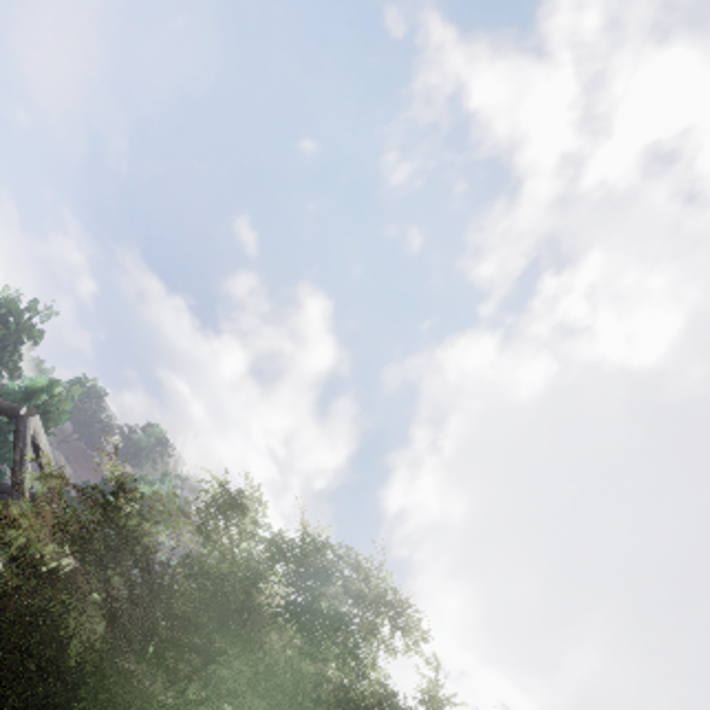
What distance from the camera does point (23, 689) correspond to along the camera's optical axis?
714 cm

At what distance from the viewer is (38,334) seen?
40.2 metres

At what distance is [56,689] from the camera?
697cm

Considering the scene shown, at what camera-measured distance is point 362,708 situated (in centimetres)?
810

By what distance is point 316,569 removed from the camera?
9309 millimetres

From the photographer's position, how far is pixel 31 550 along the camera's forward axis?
280 inches

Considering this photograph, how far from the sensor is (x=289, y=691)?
9029 mm

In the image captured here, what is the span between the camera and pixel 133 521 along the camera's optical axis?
9.75 meters

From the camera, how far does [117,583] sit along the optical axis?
785 cm

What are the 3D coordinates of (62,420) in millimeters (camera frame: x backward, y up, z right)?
(-31143, -3151, -12129)
